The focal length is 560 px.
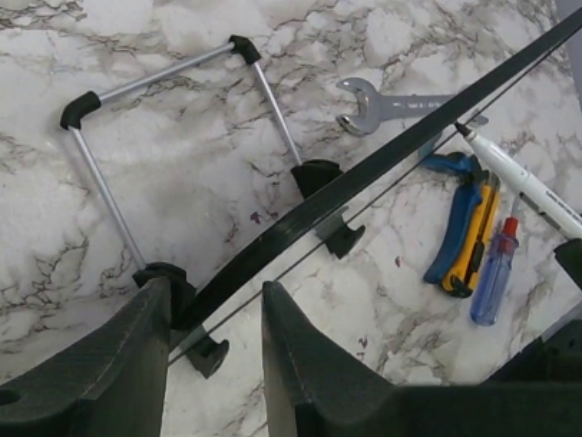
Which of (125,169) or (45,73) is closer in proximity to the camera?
(45,73)

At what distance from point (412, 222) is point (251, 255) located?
0.396m

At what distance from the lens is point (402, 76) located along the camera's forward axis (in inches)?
20.24

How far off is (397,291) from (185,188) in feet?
0.697

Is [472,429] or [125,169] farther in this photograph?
[125,169]

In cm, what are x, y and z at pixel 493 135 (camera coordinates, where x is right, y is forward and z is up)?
(21.2, 61.0, 8.8)

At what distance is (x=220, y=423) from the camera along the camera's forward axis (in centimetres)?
34.0

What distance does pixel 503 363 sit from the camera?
0.565 meters

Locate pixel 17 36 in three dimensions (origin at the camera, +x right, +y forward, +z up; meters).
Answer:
(-0.145, 0.286, 0.097)

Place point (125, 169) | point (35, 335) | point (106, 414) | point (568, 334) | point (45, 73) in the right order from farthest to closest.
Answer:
point (568, 334) → point (125, 169) → point (45, 73) → point (35, 335) → point (106, 414)

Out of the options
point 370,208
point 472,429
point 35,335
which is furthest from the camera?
point 370,208

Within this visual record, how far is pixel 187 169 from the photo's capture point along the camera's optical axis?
0.347 m

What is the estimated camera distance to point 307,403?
0.071 metres

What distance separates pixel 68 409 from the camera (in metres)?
0.066

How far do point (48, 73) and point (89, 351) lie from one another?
0.246m

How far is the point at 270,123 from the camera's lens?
0.399 metres

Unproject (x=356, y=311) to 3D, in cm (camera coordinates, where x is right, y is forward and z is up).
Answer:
(4.9, 43.4, -7.1)

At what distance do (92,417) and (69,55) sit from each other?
0.277 meters

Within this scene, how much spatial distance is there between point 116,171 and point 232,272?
217mm

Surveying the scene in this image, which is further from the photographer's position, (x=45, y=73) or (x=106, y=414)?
(x=45, y=73)

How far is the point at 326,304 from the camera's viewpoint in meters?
0.413

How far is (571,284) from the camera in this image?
2.252ft

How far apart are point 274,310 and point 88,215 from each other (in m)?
0.210
